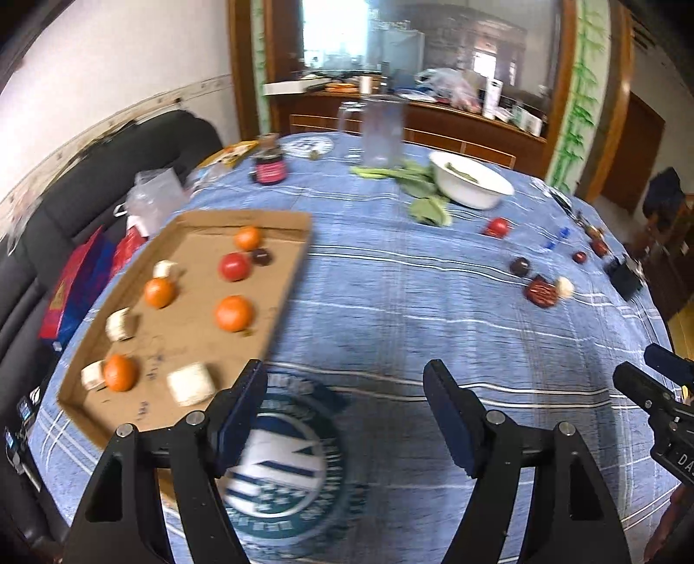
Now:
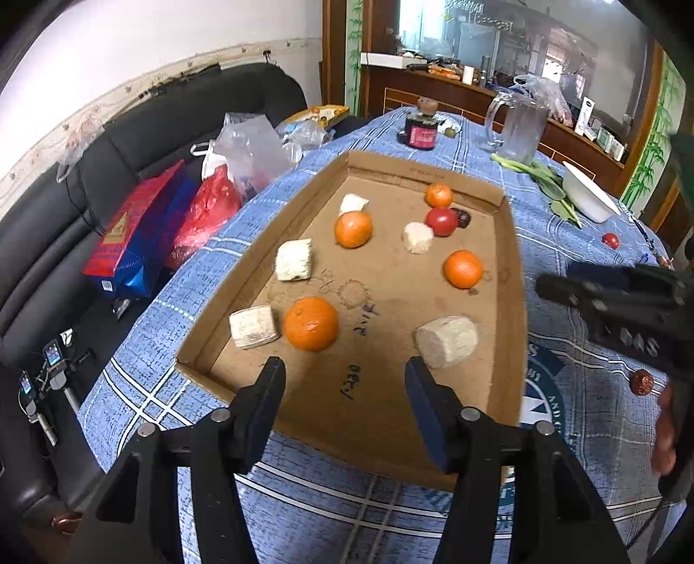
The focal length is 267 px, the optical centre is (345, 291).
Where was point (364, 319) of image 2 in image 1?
[153, 367]
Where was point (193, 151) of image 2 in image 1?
[116, 212]
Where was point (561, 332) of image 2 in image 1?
[355, 364]
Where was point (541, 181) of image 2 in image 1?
[406, 182]
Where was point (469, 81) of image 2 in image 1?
[367, 91]
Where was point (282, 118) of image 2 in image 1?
[195, 164]
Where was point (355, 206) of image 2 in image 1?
[163, 271]
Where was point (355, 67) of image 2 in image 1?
[265, 97]
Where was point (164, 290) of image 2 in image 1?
[65, 352]
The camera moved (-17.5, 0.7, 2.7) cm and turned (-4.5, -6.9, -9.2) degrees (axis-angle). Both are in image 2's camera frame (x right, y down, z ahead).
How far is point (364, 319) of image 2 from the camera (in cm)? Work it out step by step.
Match in image 1: (153, 367)
Lens distortion: too large to triangulate
Depth: about 19.5 cm
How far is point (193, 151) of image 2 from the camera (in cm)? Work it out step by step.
Match in image 1: (116, 212)
Lens distortion: too large to triangulate
Depth: about 71.6 cm
